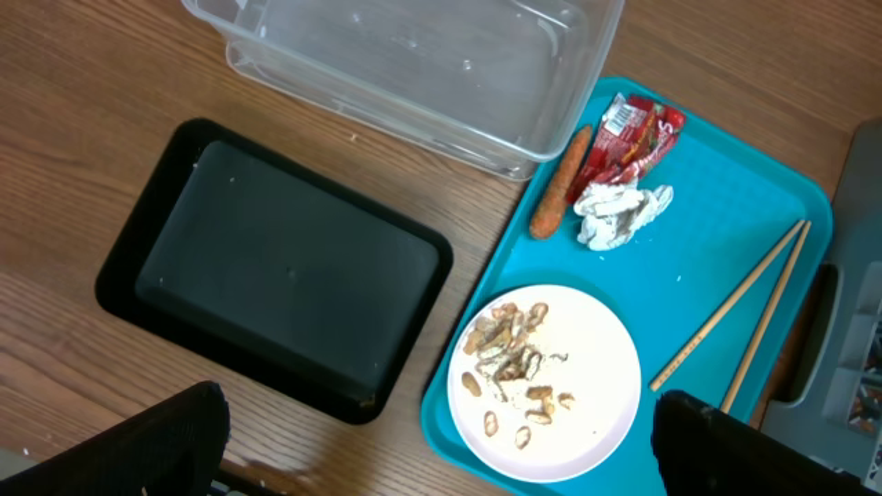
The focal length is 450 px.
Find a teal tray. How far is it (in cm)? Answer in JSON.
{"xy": [666, 277], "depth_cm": 45.4}
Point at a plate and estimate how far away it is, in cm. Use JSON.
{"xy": [583, 331], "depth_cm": 43.5}
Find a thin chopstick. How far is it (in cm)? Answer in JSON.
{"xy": [761, 267], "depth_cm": 46.1}
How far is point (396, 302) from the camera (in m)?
0.43
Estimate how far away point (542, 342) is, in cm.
43.0
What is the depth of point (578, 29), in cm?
44.2
